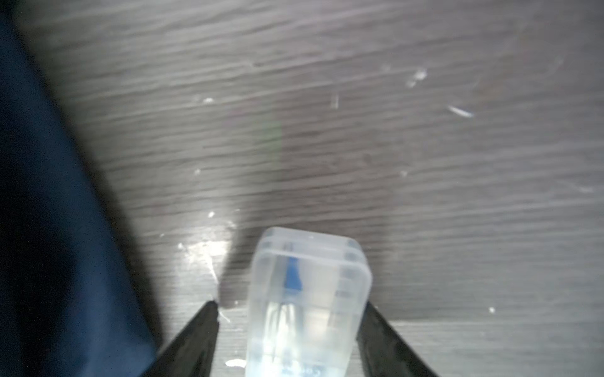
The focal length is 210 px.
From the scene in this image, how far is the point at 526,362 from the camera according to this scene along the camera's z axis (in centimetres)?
9.4

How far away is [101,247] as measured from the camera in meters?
0.092

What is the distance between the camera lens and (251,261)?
3.63 inches

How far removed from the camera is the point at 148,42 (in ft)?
0.222

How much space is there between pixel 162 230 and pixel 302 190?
2.49 inches

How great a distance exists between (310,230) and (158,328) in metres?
0.098

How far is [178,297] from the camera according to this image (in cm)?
10.3

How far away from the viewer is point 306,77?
67 mm

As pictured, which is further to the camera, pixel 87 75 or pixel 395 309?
pixel 395 309

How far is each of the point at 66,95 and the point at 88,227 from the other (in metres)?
0.048

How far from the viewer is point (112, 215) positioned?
3.61 inches

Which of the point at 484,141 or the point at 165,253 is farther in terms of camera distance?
the point at 165,253

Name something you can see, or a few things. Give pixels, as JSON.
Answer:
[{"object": "clear plastic box", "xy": [307, 294]}]

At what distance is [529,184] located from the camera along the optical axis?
71 mm

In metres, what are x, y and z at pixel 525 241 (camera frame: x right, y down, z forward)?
(0.086, 0.018, 0.077)

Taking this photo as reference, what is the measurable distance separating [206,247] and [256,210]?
0.029 metres

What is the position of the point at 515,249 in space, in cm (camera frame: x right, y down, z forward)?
(8.3, 2.1, 7.9)
